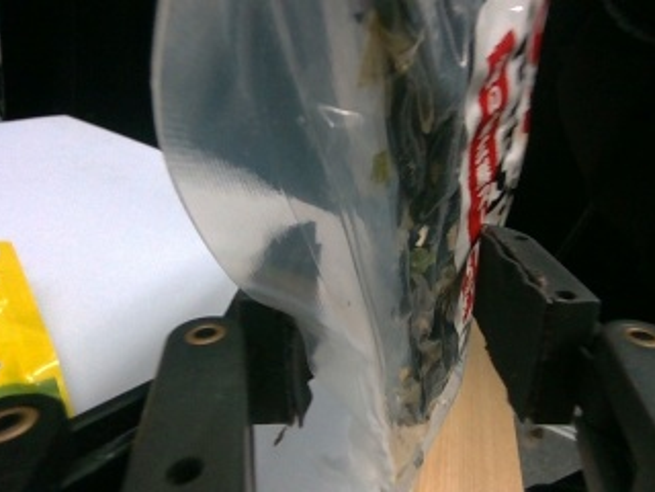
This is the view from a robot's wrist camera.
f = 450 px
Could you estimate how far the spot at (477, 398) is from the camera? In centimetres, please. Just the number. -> 33.4
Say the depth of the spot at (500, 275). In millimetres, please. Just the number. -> 88
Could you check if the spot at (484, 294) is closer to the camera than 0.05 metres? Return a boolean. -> false
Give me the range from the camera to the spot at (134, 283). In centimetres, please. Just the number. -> 31.6
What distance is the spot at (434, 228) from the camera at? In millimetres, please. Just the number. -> 81
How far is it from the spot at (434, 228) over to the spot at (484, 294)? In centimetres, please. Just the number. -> 2.6
